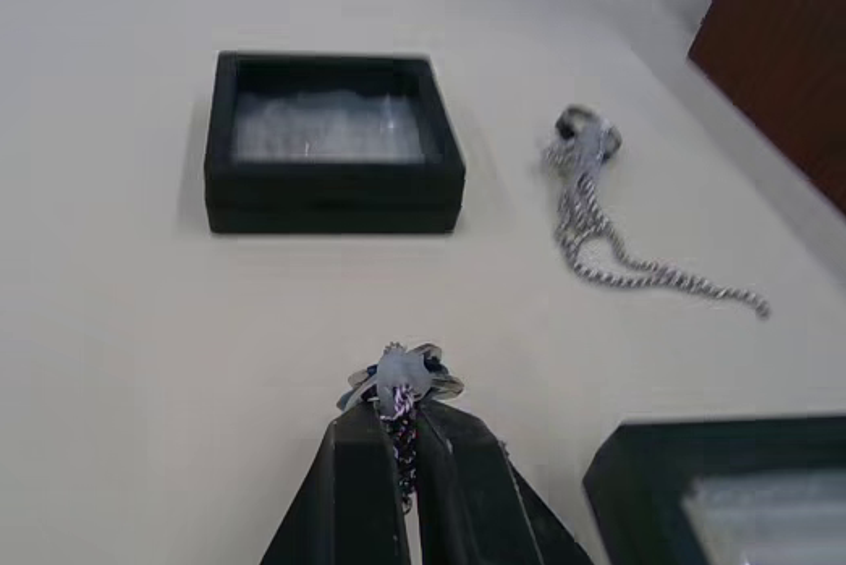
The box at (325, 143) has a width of 7 centimetres.
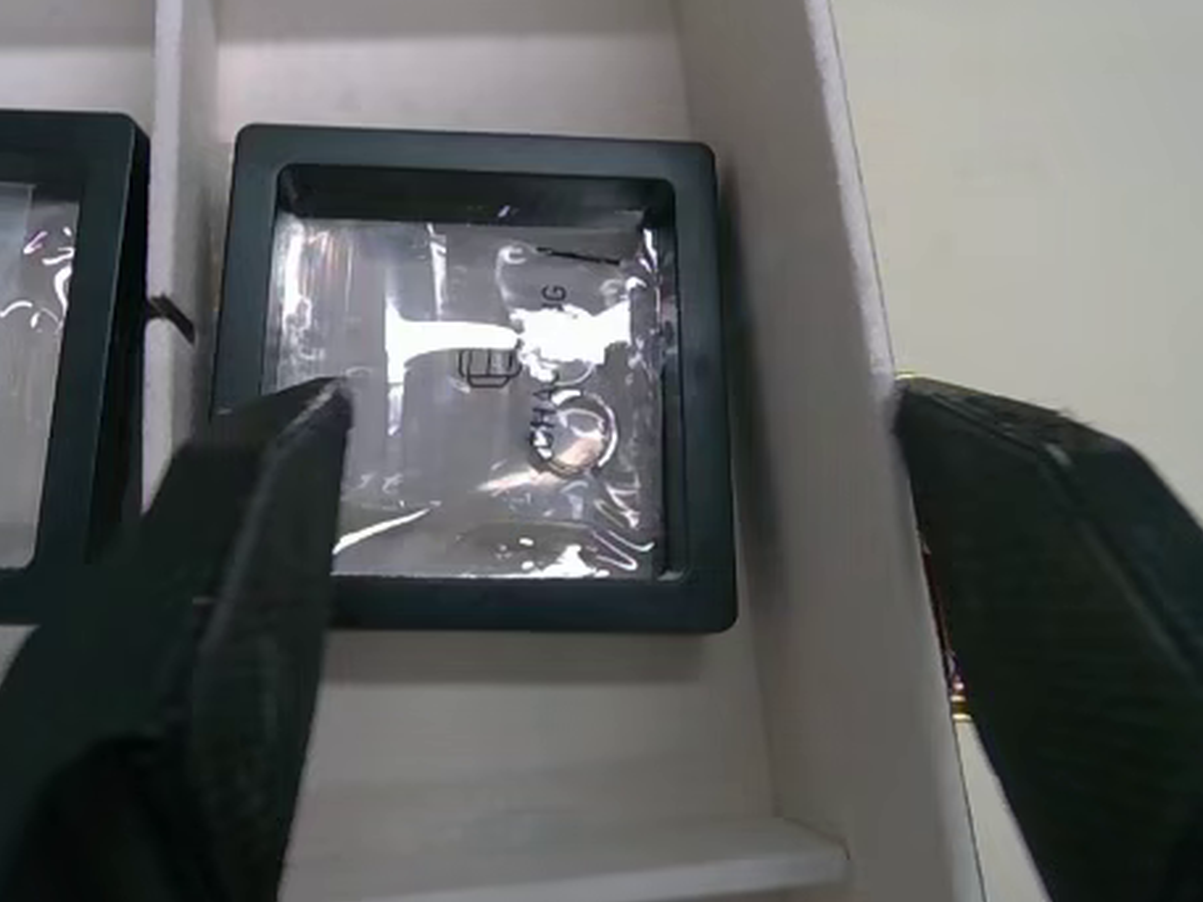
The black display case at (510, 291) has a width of 6 centimetres.
